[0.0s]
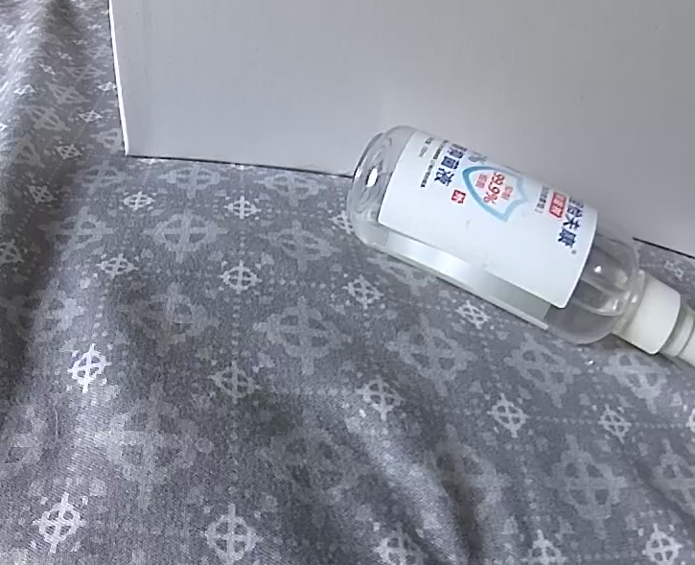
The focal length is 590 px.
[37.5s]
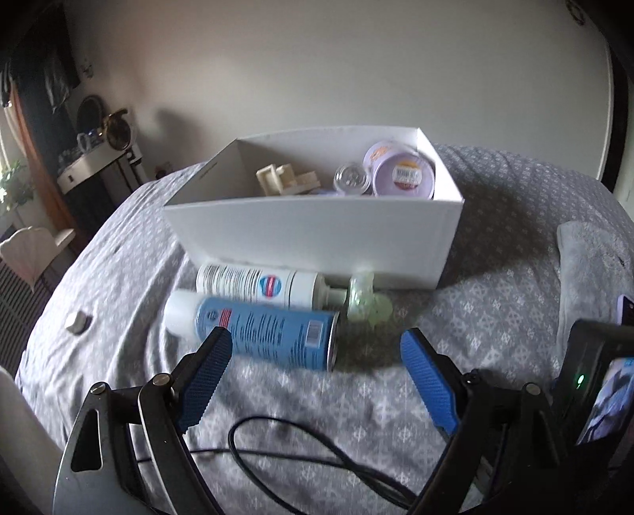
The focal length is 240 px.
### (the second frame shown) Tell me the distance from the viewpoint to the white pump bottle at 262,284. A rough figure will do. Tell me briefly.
I'd estimate 0.23 m.

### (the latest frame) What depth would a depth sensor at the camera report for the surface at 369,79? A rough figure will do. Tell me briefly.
About 0.84 m.

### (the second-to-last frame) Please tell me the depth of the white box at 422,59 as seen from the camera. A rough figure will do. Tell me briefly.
About 0.17 m.

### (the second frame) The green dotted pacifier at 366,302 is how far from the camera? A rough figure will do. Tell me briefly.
The depth is 0.21 m.

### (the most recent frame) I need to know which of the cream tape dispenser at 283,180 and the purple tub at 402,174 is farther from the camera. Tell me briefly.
Looks like the cream tape dispenser.

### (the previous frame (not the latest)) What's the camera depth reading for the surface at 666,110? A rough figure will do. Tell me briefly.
That's 0.17 m.

